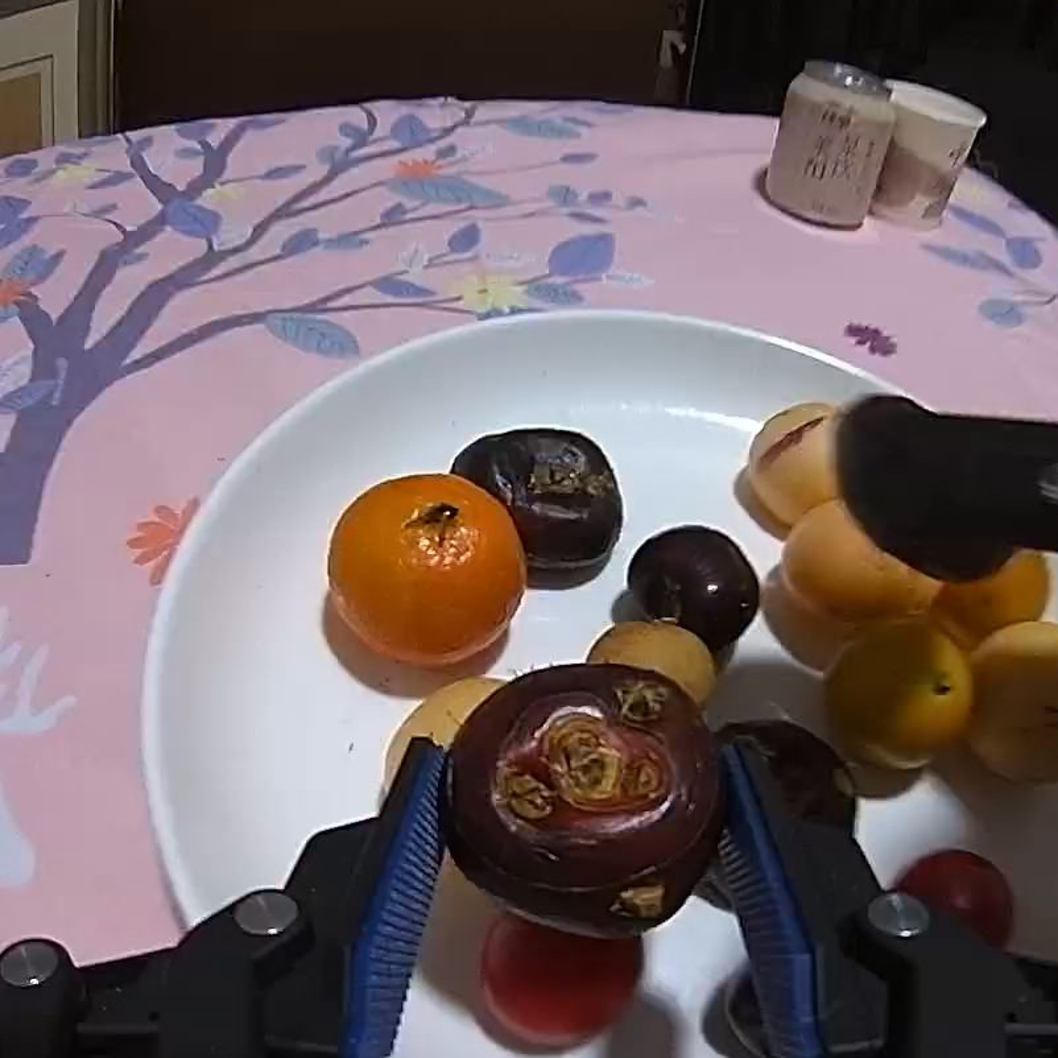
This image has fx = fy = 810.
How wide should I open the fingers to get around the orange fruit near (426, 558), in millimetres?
roughly 44mm
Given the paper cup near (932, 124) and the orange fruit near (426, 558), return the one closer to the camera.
the orange fruit
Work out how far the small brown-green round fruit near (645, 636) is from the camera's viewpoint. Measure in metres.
roughly 0.176m
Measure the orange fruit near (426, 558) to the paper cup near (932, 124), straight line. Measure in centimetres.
roughly 42.1cm
